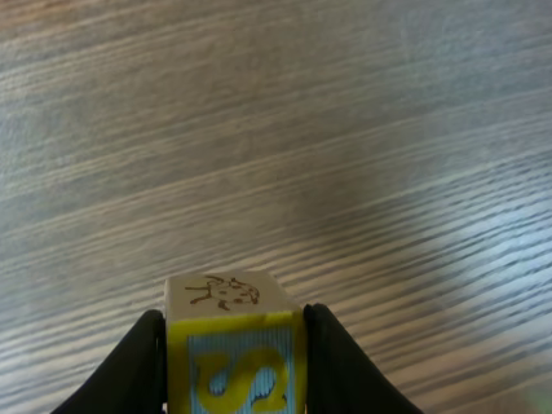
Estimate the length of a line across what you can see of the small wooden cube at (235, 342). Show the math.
True span ≈ 2.7 cm
Opposite edges: (167, 342), (305, 342)
Span in pixels = 305 - 167 = 138 px
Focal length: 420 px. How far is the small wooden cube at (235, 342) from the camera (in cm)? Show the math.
Depth = focal length * true span / span in pixels = 420 * 2.7 / 138 = 8.2 cm
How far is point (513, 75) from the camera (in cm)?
19.9
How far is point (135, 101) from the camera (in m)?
0.179
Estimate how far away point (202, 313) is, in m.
0.084
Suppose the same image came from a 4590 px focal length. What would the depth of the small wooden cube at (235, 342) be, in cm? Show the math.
Depth = focal length * true span / span in pixels = 4590 * 2.7 / 138 = 89.8 cm
